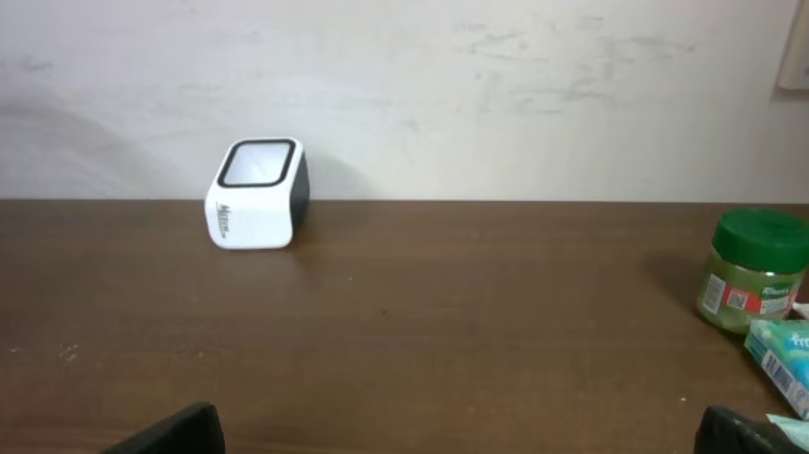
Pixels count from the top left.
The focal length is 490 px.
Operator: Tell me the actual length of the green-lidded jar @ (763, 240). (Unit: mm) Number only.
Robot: 100
